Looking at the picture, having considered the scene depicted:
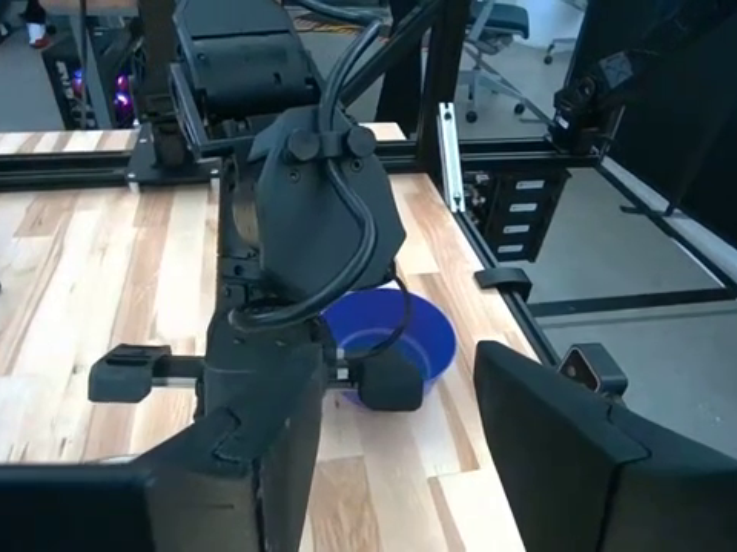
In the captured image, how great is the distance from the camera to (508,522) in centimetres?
35.7

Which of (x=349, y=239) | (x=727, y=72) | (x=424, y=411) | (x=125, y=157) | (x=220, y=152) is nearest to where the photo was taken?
(x=349, y=239)

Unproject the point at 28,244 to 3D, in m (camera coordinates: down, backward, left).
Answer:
(-0.037, -0.570, 0.399)

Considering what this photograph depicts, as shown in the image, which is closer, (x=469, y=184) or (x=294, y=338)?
(x=294, y=338)

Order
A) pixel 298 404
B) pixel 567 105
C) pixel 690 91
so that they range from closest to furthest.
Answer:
pixel 298 404 → pixel 567 105 → pixel 690 91

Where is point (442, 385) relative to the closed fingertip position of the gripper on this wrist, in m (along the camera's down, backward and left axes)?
(0.079, -0.342, -0.059)

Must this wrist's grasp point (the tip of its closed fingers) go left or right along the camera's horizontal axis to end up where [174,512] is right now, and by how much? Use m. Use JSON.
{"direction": "left", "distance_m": 0.022}

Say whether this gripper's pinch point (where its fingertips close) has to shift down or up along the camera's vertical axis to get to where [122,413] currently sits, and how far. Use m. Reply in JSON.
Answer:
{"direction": "down", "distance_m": 0.094}

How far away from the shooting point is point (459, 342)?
496mm

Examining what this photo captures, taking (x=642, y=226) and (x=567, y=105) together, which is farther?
(x=642, y=226)

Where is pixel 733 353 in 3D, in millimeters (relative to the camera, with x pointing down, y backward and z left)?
(281, -1809, -1321)

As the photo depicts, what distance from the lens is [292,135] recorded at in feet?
0.65

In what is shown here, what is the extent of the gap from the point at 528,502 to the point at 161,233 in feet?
1.97

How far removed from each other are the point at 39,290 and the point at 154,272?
115 millimetres

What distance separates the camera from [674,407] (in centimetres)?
159.3

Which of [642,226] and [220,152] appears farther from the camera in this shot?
[642,226]

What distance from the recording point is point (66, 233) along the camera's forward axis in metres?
0.59

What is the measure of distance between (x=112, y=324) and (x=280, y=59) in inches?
13.69

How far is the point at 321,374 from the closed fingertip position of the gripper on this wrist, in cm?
2.1

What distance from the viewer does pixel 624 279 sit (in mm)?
2118

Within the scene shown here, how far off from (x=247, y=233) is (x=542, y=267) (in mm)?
2093

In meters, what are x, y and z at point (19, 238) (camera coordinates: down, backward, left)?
(-0.045, -0.579, 0.417)

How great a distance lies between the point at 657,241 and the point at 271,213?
261.6 cm

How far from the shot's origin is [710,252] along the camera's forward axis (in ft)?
7.67

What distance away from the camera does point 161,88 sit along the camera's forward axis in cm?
56.8

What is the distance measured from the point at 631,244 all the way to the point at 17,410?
2.49 m

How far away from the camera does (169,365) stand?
0.29 meters
